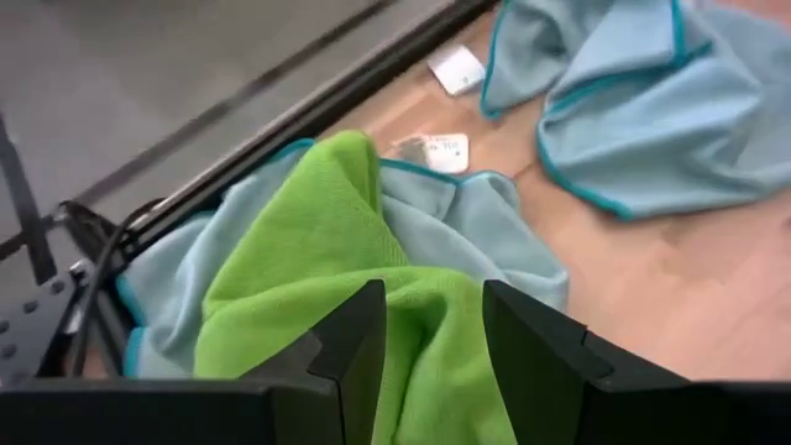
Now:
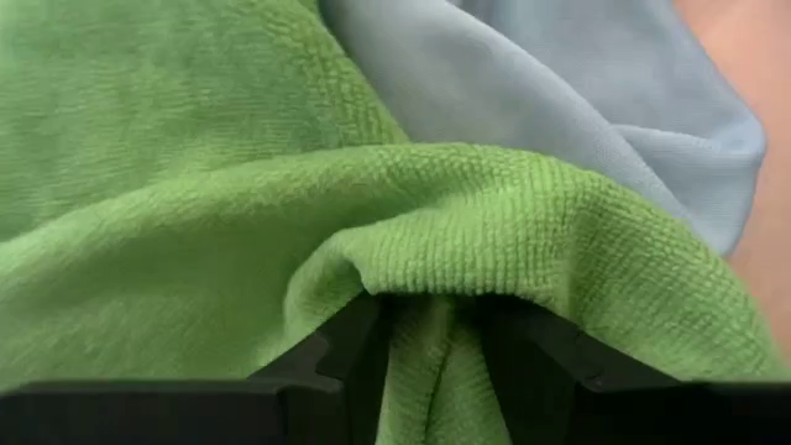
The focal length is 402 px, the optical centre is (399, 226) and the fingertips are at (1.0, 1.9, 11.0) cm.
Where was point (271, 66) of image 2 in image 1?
[360, 233]
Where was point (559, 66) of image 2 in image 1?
[482, 243]
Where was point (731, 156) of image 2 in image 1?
[549, 280]
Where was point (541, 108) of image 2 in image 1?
[467, 259]
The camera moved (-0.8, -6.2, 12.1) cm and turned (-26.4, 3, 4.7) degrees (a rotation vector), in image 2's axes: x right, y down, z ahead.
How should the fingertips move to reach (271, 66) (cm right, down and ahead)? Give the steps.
Match in image 1: (360, 233)
Lens distortion: too large to triangulate
Depth by eye ≈ 9.6 cm
Right of the camera = (x - centre x) * depth / focal length = (271 - 399) * 9.6 / 402 = -3.1 cm
Down from the camera = (y - centre y) * depth / focal length = (66 - 226) * 9.6 / 402 = -3.8 cm
From the fingertips = (right, down, depth) - fingertips = (-3.1, -3.8, 9.6) - (1.0, 1.9, 11.0) = (-4.1, -5.7, -1.4) cm
If I closed now, would that point be between the fingertips? no
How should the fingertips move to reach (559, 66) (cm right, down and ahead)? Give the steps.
Match in image 1: (482, 243)
Lens distortion: small
Without the rotation = (482, 243) rotated by (26.4, -3, -4.7) degrees = (460, 41)
Parallax in x = 460 - 559 = -99 px
Pixels from centre = 460 - 399 = 61 px
Depth = (focal length * move right - pixels from centre * move ahead) / parallax = (402 * (-0.8) - 61 * 12.1) / (-99) = (-321.6 - 738.1) / (-99) = -1059.7 / (-99) = 10.7 cm
Right of the camera = (x - centre x) * depth / focal length = (559 - 399) * 10.7 / 402 = 4.3 cm
Down from the camera = (y - centre y) * depth / focal length = (66 - 226) * 10.7 / 402 = -4.3 cm
From the fingertips = (right, down, depth) - fingertips = (4.3, -4.3, 10.7) - (1.0, 1.9, 11.0) = (3.3, -6.2, -0.3) cm
If I closed now, would that point be between the fingertips? no
